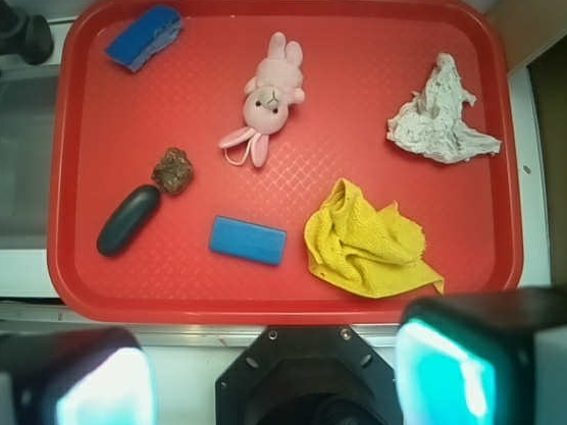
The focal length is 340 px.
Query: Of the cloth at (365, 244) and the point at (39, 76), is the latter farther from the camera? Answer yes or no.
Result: Yes
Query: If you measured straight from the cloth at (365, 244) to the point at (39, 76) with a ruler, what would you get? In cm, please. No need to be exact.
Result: 33 cm
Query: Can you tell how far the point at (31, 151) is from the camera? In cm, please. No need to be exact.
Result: 30 cm
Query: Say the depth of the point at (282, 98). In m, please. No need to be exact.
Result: 0.28 m
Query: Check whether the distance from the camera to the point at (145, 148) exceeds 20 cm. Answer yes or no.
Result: Yes
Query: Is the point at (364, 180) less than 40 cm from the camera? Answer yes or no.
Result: Yes
